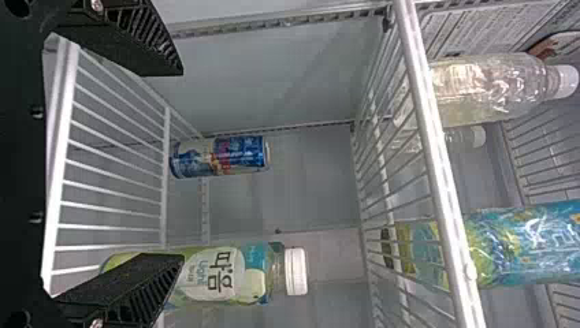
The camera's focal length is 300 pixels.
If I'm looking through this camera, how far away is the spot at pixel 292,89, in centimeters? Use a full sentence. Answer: The range from the camera to the spot at pixel 292,89 is 41.7cm.
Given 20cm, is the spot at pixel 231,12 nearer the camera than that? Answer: no
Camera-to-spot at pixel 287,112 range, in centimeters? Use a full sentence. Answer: The spot at pixel 287,112 lies at roughly 49.2cm from the camera.
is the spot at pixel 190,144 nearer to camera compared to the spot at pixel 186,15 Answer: no
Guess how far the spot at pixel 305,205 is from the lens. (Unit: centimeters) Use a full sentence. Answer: Judging by eye, the spot at pixel 305,205 is 54.9cm from the camera.
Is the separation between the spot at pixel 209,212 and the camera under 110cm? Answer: yes
